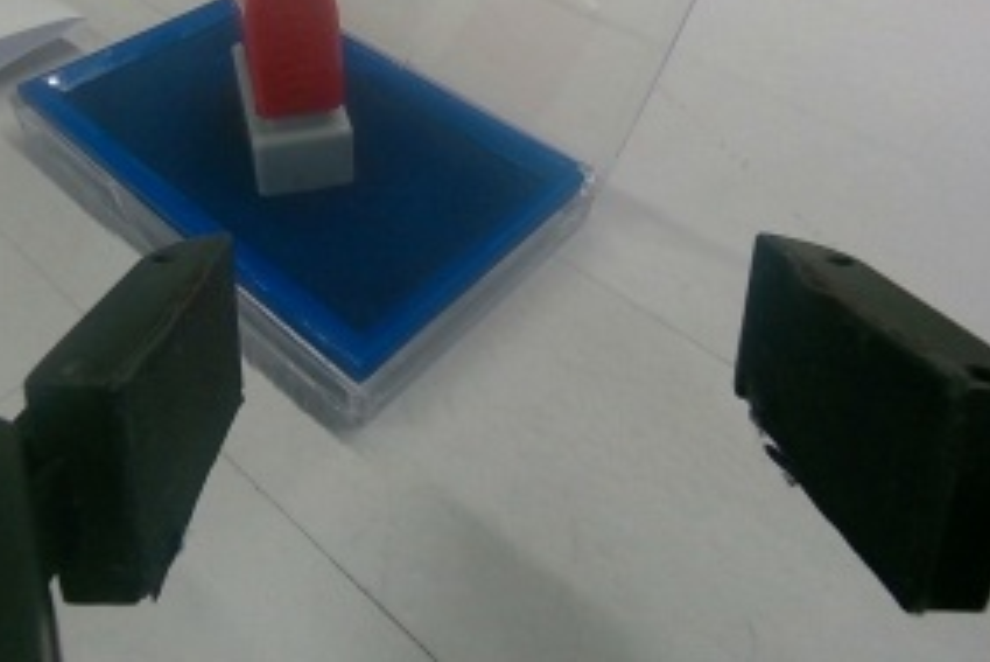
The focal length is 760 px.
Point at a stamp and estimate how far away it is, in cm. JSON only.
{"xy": [285, 40], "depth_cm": 15.9}
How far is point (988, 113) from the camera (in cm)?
25.6
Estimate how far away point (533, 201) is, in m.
0.188
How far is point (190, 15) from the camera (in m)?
0.234
